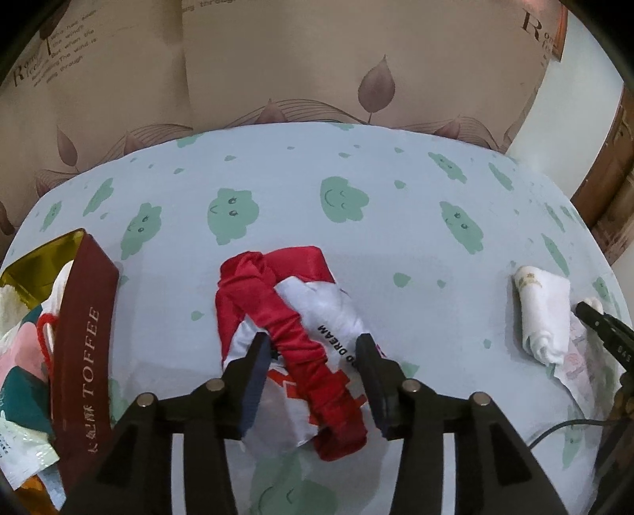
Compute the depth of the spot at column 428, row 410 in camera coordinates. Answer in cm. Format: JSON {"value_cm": 6.2}
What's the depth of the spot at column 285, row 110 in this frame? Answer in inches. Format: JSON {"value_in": 10.9}
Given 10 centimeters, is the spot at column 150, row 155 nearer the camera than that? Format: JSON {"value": false}
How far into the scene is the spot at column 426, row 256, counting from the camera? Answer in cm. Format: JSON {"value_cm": 17.9}
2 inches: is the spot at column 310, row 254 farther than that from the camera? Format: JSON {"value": true}
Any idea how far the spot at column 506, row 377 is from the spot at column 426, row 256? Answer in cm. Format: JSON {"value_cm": 11.6}
